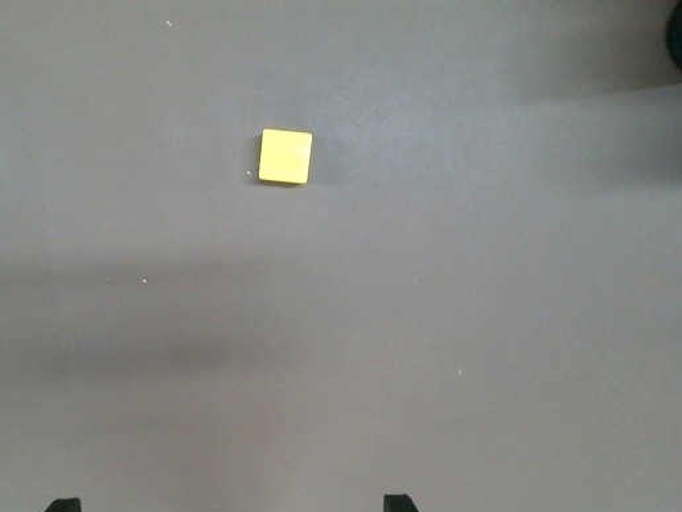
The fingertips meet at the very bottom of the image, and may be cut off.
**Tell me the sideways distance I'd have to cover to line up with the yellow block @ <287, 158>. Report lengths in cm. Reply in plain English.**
Measured left/right from the fingertips, the yellow block @ <287, 158> sits 3 cm to the right.

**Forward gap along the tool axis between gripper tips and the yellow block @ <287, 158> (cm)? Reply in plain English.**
Depth-wise, along the approach, the yellow block @ <287, 158> lies in front of the fingers by 37 cm.

